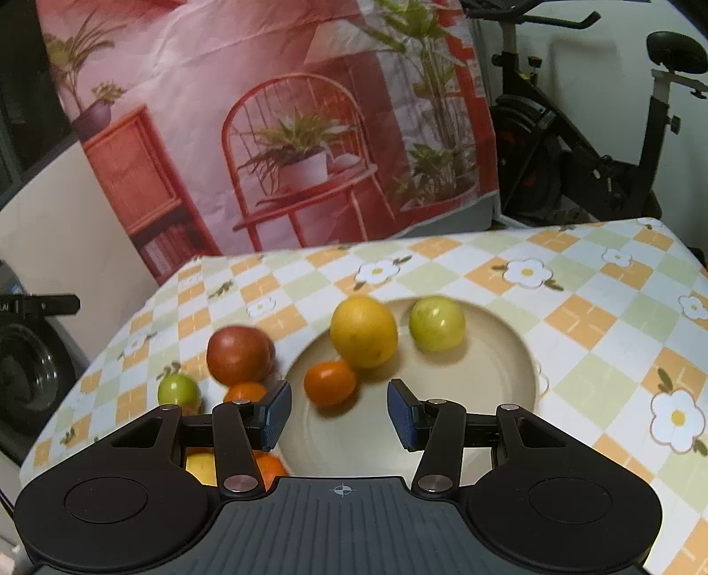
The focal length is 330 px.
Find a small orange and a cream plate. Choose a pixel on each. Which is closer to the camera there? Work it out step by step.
Small orange: pixel (330, 382), depth ≈ 24.4 cm
Cream plate: pixel (487, 389), depth ≈ 22.1 cm
Compare the depths: 22.1 < 24.4
Closer to the camera: cream plate
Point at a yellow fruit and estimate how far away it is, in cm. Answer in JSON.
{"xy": [202, 467], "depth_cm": 19.0}
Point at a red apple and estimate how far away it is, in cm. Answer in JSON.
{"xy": [240, 356], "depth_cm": 28.0}
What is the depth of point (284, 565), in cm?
3.6
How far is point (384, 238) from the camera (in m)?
1.07
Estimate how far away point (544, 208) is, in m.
1.07
